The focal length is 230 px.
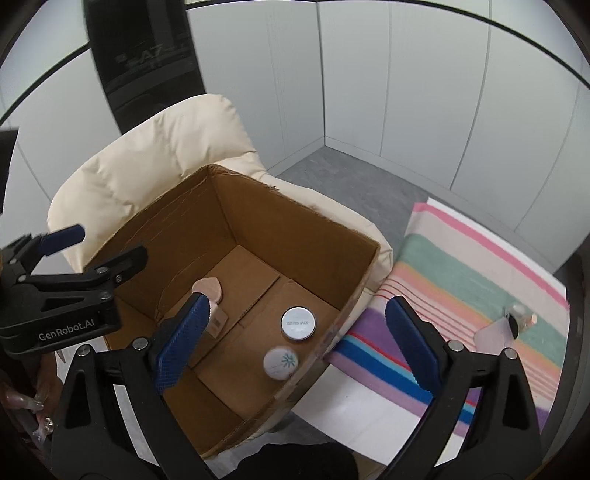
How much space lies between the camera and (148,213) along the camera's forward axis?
29.2 centimetres

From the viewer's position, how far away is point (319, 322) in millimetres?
378

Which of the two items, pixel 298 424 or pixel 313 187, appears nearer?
pixel 298 424

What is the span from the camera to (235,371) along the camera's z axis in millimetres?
327

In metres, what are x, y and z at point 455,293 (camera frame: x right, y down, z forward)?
(0.297, 0.112, 0.337)

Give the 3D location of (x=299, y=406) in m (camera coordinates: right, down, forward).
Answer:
(0.006, 0.250, 0.259)

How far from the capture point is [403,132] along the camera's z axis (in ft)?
3.391

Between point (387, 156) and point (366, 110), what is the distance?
301 millimetres

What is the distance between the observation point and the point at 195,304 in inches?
3.76

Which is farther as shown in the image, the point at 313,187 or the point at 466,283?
the point at 313,187

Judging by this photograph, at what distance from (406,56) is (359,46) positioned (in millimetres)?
261

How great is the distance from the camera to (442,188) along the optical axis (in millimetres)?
1062

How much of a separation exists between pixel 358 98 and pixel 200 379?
138.2 cm

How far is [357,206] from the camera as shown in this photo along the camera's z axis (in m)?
1.121

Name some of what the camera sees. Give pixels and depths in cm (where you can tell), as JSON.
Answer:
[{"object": "striped cloth", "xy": [461, 266], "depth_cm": 36.9}, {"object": "round silver-topped jar", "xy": [298, 323], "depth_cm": 32.2}, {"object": "pink heart-shaped puff", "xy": [208, 288], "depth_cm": 41.4}, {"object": "cream chair", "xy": [147, 163], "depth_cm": 39.0}, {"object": "small clear bottle", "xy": [518, 312]}, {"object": "open cardboard box", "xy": [276, 229], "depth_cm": 33.8}]

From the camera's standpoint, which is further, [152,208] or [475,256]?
[475,256]

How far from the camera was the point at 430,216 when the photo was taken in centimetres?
45.5

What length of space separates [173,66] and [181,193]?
654 millimetres
